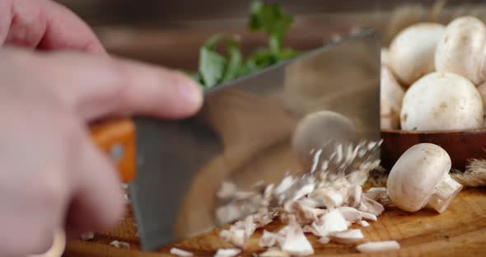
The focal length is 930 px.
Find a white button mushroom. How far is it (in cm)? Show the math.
Location: (422, 179)
Opposite edges: (393, 203), (450, 157)
Apparent size = √((450 − 393)² + (203 − 157)²) = 73 px
Real size ≈ 4.6 cm
Distance = focal length × real size / apparent size = 930 × 4.6 / 73 = 58.6 cm
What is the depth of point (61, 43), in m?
0.621
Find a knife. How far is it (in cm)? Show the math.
Location: (237, 135)
Opposite edges: (131, 194), (378, 58)
Apparent size = √((378 − 131)² + (194 − 58)²) = 282 px
Real size ≈ 16.2 cm
Distance = focal length × real size / apparent size = 930 × 16.2 / 282 = 53.4 cm
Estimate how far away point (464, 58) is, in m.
0.653
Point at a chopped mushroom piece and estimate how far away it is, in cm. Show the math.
Location: (378, 246)
Opposite edges: (356, 248), (399, 245)
Apparent size = √((399 − 356)² + (248 − 245)²) = 43 px
Real size ≈ 2.6 cm
Distance = focal length × real size / apparent size = 930 × 2.6 / 43 = 56.2 cm
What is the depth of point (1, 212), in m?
0.415
